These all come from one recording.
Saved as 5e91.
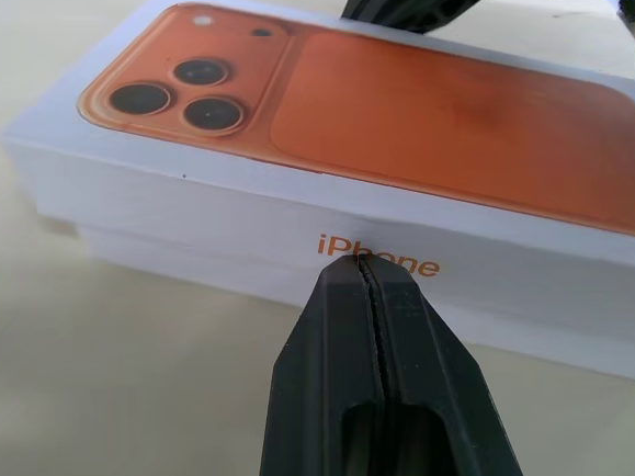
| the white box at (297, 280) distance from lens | 113 mm |
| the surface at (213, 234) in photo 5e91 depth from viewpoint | 106 mm |
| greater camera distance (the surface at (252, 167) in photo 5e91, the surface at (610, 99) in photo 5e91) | The surface at (610, 99) in photo 5e91 |
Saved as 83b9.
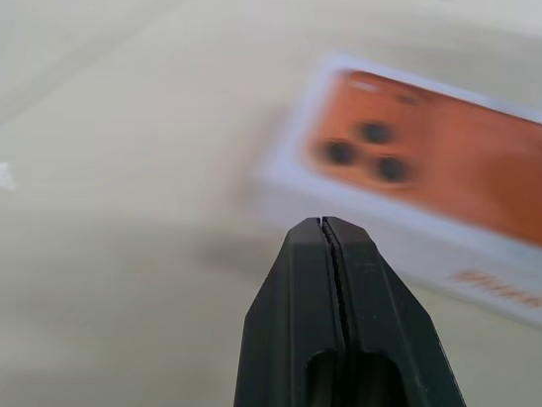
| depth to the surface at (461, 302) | 118 mm |
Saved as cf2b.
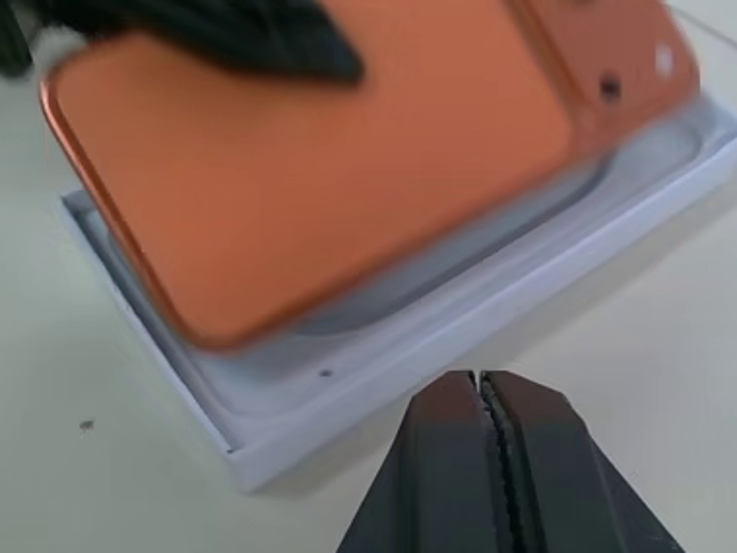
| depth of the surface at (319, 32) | 169 mm |
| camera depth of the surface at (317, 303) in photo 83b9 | 64 mm |
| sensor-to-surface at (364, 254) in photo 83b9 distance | 72 mm |
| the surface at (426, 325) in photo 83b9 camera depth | 63 mm |
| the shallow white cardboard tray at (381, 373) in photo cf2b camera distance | 178 mm |
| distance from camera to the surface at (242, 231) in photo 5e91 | 103 mm |
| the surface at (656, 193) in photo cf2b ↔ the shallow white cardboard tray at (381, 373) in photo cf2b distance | 95 mm |
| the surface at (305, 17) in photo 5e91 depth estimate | 151 mm |
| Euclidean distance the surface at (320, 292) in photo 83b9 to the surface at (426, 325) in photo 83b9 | 18 mm |
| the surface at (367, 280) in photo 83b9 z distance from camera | 67 mm |
